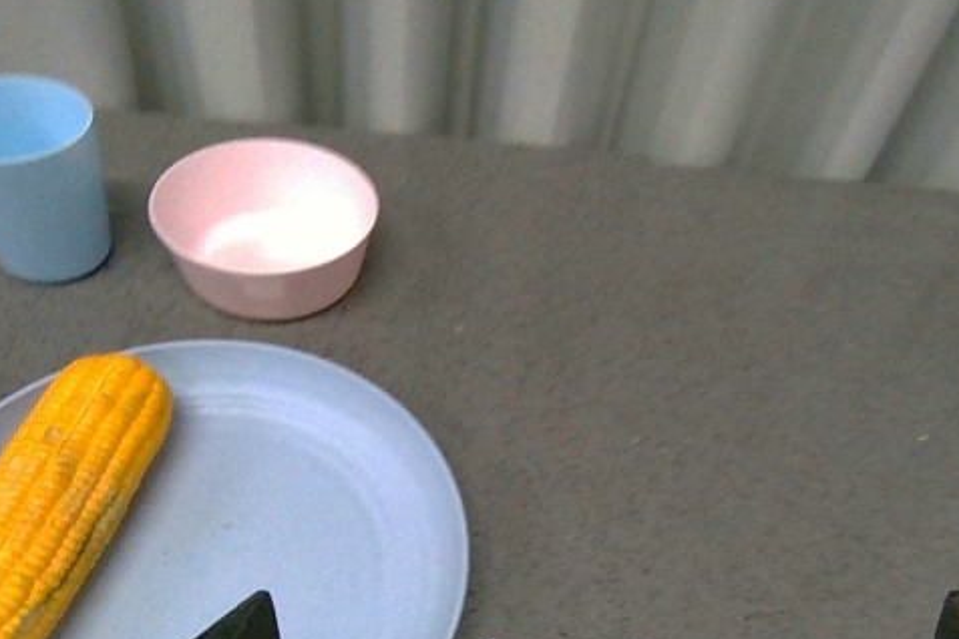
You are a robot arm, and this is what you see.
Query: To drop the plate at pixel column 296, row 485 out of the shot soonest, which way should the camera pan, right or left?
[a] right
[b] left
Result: [a] right
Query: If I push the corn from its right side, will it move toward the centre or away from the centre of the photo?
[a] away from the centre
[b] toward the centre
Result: [a] away from the centre
